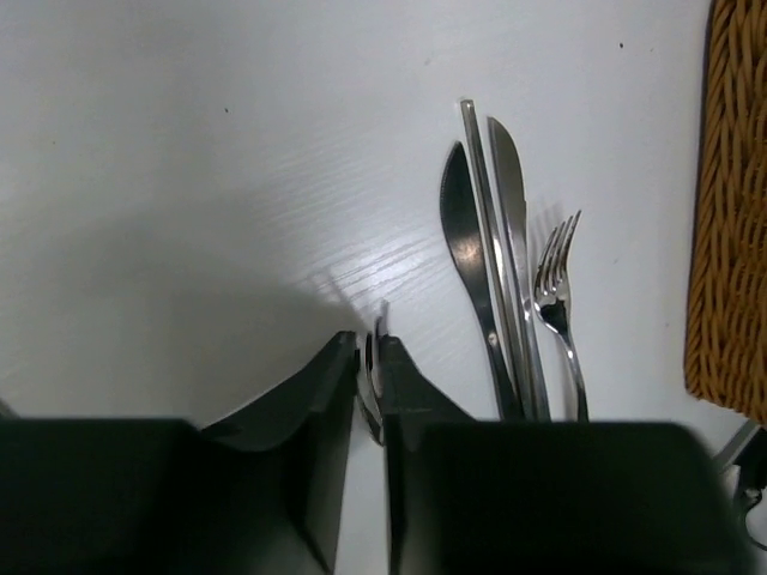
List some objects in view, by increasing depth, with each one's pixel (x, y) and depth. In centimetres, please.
- silver table knife: [458, 211], 16.8 cm
- silver table knife: [512, 207], 18.3 cm
- brown wicker basket: [726, 318], 27.9 cm

